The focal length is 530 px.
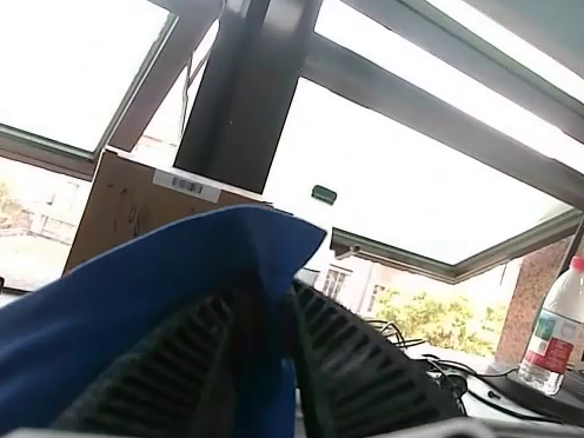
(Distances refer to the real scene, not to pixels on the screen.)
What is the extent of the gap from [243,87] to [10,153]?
0.49 metres

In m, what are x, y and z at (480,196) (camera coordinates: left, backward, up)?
(-0.464, -1.316, 0.057)

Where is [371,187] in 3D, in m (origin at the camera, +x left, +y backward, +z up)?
(-0.181, -1.215, 0.071)

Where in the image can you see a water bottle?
(551,326)

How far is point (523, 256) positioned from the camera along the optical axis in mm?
1430

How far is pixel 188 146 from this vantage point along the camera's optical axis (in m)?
0.68

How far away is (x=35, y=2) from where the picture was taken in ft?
2.71

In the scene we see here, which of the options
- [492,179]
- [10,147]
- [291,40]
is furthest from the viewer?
[492,179]

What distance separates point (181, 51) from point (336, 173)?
1.489ft

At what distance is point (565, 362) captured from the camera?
90.1cm

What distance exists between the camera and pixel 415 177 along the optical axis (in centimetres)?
122.7

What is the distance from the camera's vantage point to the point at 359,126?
1101 millimetres

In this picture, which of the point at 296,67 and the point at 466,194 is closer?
the point at 296,67

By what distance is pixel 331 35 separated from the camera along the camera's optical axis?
3.062ft

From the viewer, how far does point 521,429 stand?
769 millimetres

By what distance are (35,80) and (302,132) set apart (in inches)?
19.30

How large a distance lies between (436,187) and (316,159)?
12.76 inches

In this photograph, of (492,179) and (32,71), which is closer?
(32,71)
